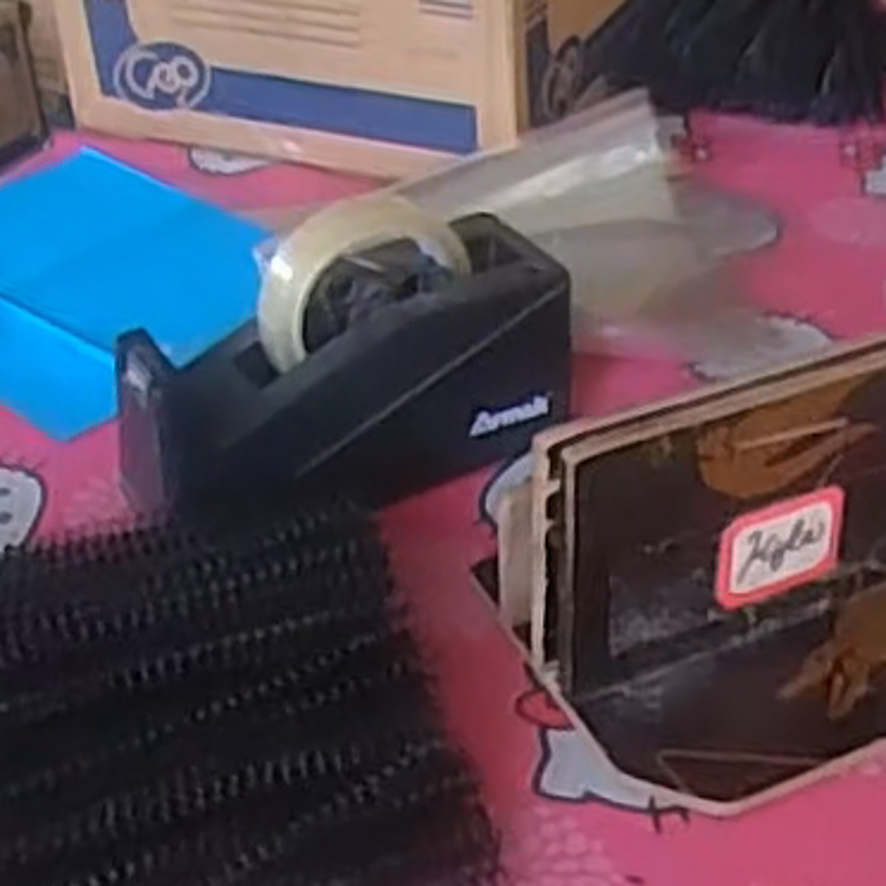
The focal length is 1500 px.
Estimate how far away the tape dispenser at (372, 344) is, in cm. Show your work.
Opposite edges: (116, 375), (570, 341)
Actual span ≈ 20.2 cm
Apparent span = sqrt((570 - 116)^2 + (375 - 341)^2) = 455 px
Distance from the camera = focal length * actual span / apparent span = 1500 * 20.2 / 455 = 66.6 cm
